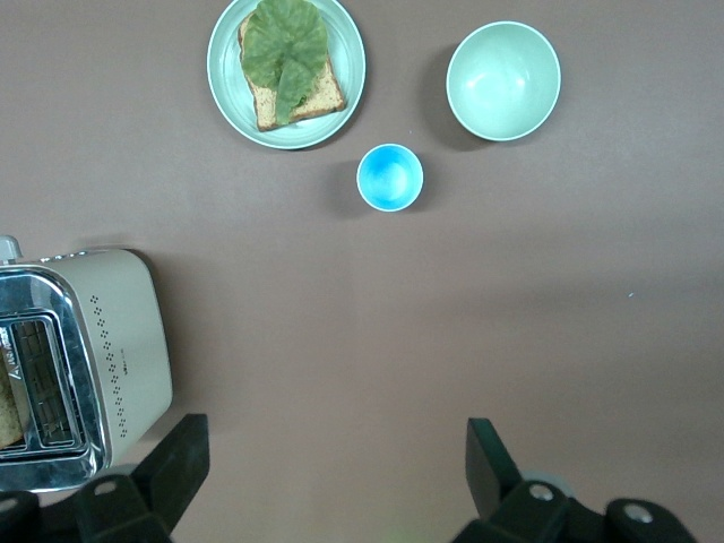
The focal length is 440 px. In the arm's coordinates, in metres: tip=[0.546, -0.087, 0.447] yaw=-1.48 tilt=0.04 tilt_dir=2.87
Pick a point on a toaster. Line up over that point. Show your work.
Toaster: pixel (84, 353)
Where the gripper would land: (363, 279)
Gap right in the picture ≈ -0.288 m
Gap up in the picture ≈ -0.048 m
Picture right, in the arm's axes = (cos(yaw), sin(yaw)) = (cos(-1.48), sin(-1.48)) = (0.091, -0.996)
Picture up, in the arm's axes = (-sin(yaw), cos(yaw)) = (0.996, 0.091)
Move = gap right · picture right + gap up · picture up = -0.288 · (0.091, -0.996) + (-0.048) · (0.996, 0.091) = (-0.074, 0.282) m
Goal = tip + move = (0.546, -0.087) + (-0.074, 0.282) = (0.472, 0.195) m
Distance to move = √((-0.074)² + 0.282²) = 0.292 m
Lined up before moving (within 0.02 m)? 0.292 ≥ 0.02, so no
